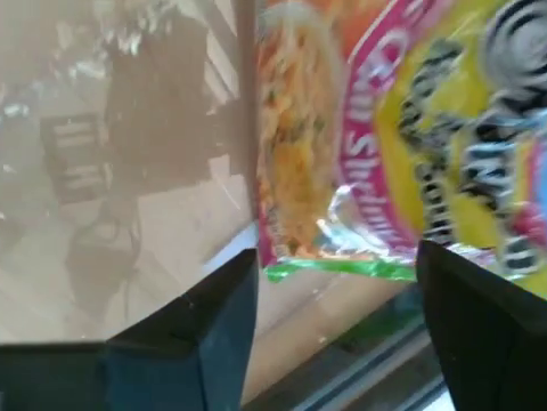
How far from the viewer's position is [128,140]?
0.456 feet

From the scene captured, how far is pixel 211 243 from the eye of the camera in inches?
6.39

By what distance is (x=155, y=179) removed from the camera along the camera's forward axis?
147 mm

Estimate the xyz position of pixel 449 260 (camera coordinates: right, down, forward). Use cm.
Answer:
(4.5, 1.4, 9.1)

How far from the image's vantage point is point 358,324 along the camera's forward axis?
20.4 centimetres

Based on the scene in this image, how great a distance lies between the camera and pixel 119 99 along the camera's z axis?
133 millimetres

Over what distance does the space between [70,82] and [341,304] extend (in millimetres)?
157

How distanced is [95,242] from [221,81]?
0.261ft

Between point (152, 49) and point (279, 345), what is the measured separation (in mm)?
148

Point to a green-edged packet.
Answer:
(386, 148)

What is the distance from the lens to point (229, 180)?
0.155 metres

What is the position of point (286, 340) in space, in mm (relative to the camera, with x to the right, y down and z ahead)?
(7, 71, 192)

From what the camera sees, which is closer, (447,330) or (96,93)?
(447,330)

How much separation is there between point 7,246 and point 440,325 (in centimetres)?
14.8

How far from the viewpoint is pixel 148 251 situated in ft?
0.510

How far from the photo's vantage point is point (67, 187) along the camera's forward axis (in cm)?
13.9

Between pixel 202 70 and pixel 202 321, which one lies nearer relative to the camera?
pixel 202 321
